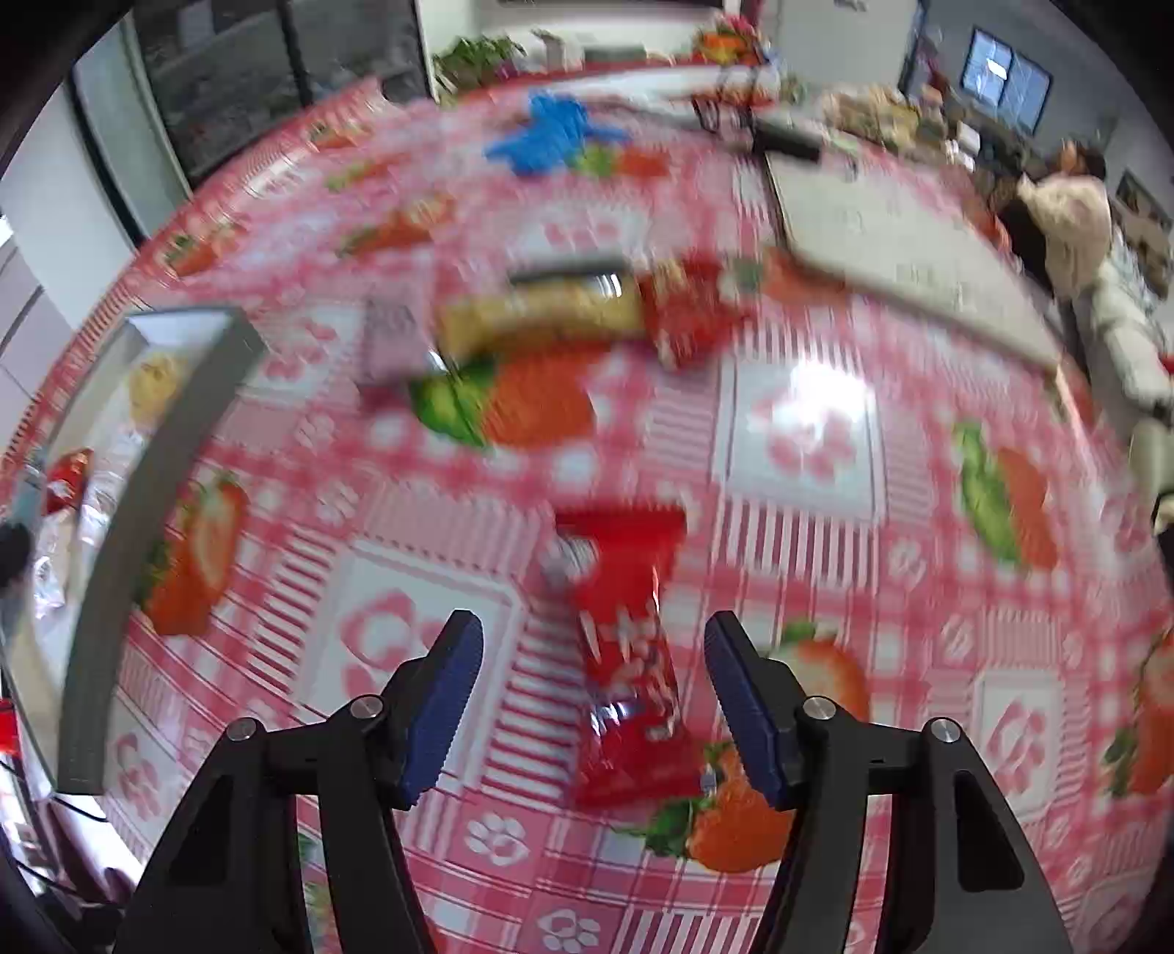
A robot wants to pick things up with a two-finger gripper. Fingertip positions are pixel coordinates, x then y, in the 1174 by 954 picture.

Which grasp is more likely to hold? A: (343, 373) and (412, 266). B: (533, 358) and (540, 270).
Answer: B

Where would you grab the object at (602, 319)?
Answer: [[508, 382], [550, 259]]

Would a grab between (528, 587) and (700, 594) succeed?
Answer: Yes

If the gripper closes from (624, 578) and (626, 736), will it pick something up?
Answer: No

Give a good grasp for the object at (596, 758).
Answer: [[544, 661], [704, 648]]

